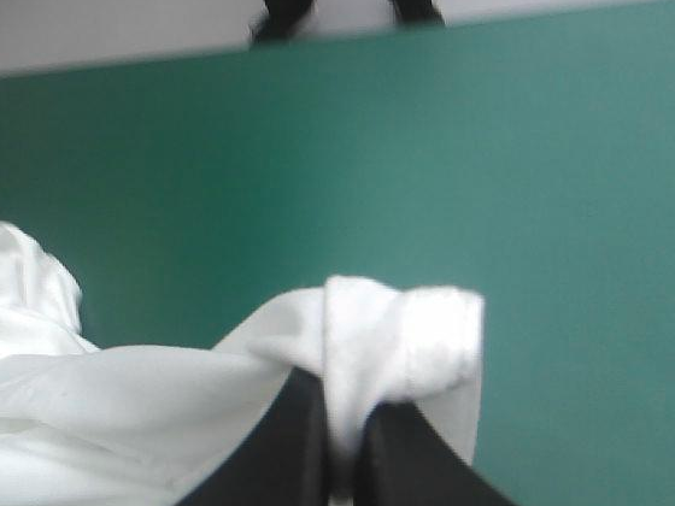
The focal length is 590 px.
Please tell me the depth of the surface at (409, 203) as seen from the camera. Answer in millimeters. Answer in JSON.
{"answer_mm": 532}
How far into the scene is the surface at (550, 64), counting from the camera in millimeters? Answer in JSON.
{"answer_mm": 561}
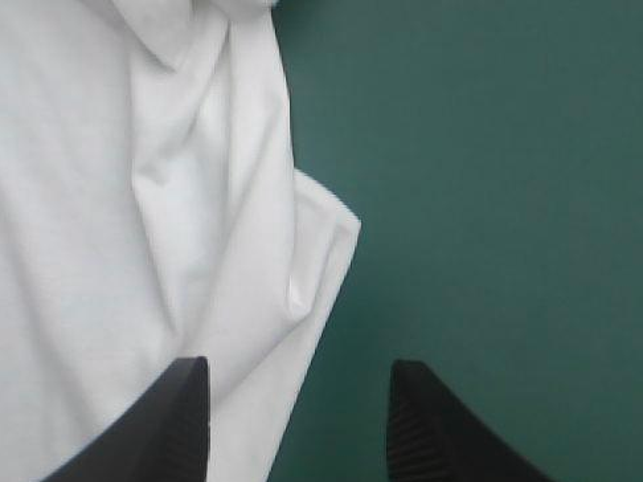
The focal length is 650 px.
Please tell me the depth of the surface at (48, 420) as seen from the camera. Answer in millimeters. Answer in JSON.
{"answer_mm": 289}
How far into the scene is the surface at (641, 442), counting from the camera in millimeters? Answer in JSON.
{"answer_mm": 301}
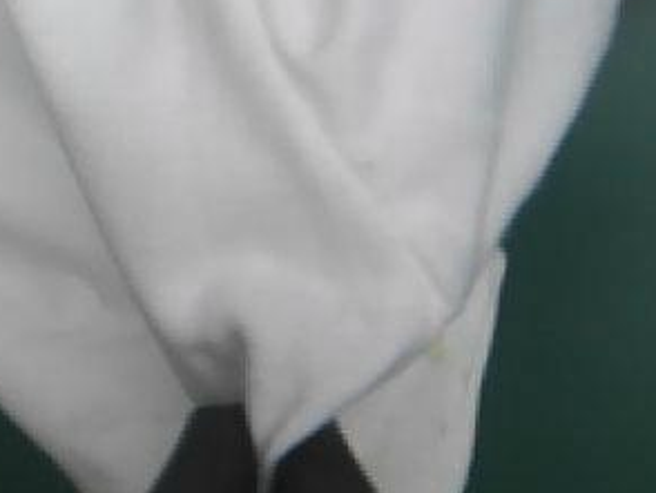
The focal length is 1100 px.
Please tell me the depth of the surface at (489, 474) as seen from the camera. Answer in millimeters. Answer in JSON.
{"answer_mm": 224}
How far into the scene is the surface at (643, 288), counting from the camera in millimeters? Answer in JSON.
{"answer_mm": 212}
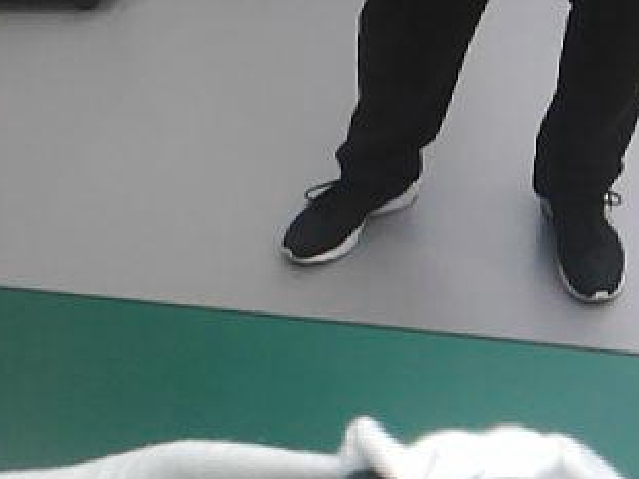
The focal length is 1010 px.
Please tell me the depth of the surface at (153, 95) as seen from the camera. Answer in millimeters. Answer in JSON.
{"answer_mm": 1977}
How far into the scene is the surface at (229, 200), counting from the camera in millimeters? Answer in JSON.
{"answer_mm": 1748}
